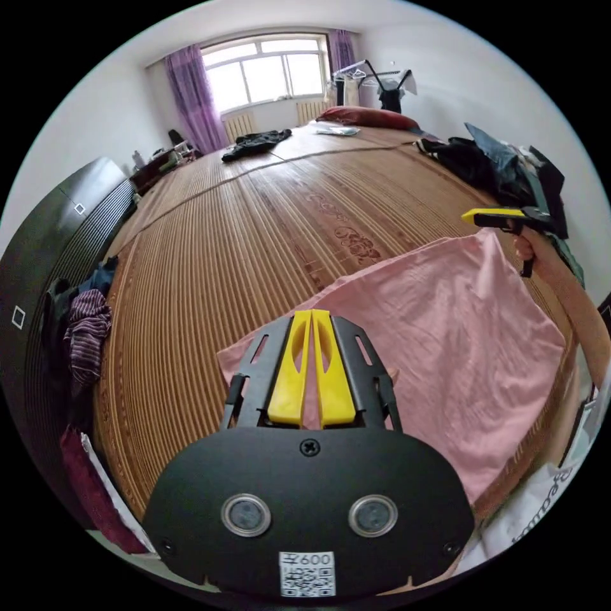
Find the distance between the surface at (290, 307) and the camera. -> The depth is 0.236 meters.
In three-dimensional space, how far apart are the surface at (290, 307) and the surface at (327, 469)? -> Just about 0.204 meters.
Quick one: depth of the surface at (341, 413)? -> It's roughly 0.065 meters from the lens.
